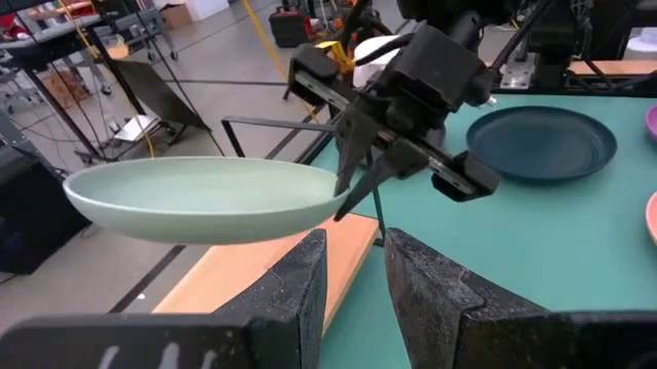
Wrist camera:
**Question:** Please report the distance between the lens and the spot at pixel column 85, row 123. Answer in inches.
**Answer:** 126.0 inches

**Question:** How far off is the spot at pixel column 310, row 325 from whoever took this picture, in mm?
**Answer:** 68 millimetres

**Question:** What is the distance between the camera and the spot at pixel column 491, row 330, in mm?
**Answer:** 50 millimetres

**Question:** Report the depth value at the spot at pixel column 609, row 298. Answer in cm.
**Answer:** 33.5 centimetres

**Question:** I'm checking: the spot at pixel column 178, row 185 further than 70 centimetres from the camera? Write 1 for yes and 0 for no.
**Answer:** 0

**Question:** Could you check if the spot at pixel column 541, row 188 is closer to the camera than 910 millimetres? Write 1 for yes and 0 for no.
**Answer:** 1

